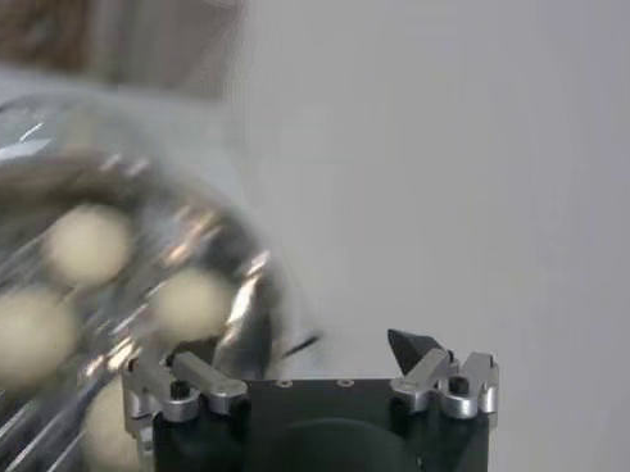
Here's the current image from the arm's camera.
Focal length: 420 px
I'd like to know the distance between the blurred basket at (64, 321) and point (281, 117).
Options: 949 millimeters | 507 millimeters
=> 507 millimeters
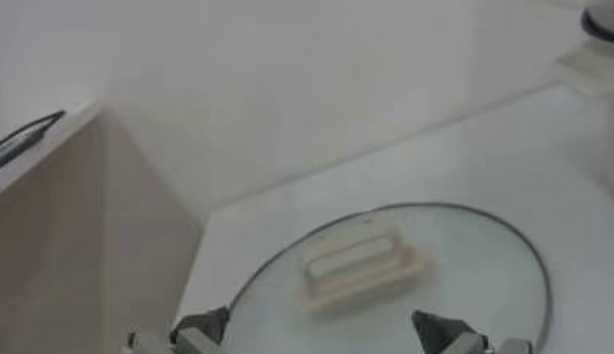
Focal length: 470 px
I'd like to know the distance between point (507, 2) and the lid at (387, 274).
Options: 744 millimeters | 1385 millimeters | 399 millimeters | 2579 millimeters
=> 399 millimeters
